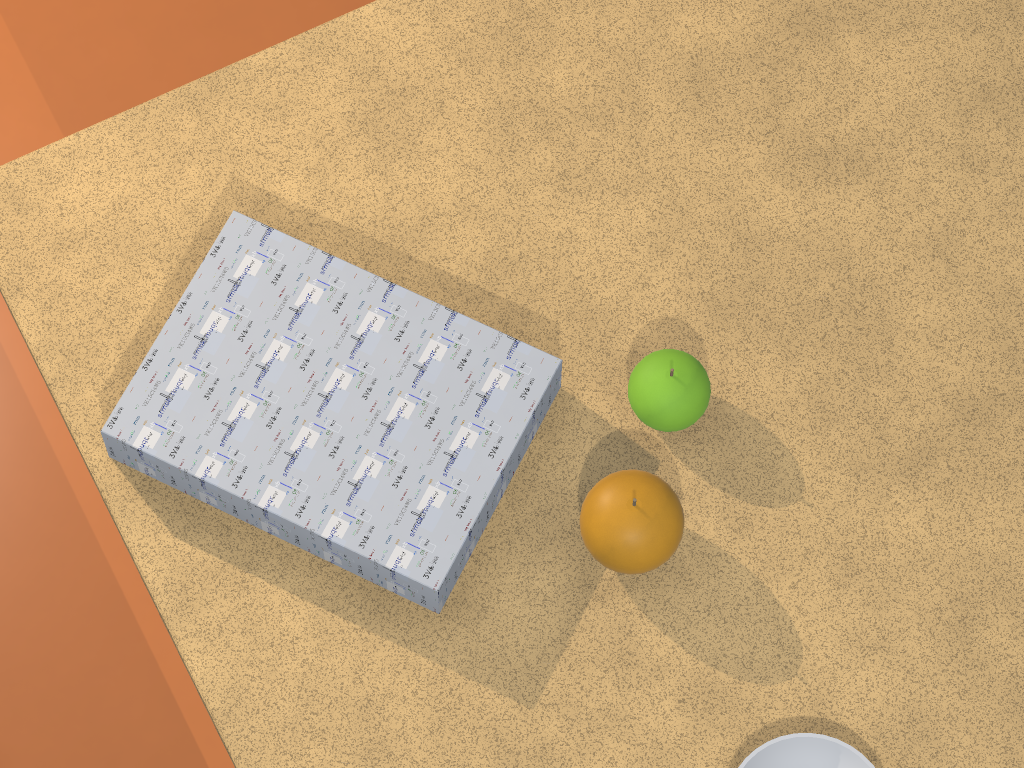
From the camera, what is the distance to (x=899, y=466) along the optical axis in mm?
2178

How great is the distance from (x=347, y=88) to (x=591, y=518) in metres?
0.451

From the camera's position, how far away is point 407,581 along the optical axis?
209.2cm

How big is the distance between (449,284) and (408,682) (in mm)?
334

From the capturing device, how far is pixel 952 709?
2100mm

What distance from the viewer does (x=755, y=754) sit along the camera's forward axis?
81.17 inches

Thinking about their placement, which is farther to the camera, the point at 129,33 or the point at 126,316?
the point at 129,33

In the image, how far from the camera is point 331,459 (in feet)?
6.954

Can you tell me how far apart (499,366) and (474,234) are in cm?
15.2

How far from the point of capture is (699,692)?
2.104 m

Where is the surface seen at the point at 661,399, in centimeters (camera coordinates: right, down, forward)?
(11.5, 1.2, 214.0)

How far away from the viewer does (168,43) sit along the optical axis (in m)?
3.068

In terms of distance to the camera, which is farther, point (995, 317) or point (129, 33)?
point (129, 33)

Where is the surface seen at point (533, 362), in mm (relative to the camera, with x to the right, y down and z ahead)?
(17, -17, 2153)

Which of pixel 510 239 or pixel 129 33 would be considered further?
pixel 129 33

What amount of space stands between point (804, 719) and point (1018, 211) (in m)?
0.469

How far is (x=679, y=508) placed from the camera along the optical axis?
6.907ft
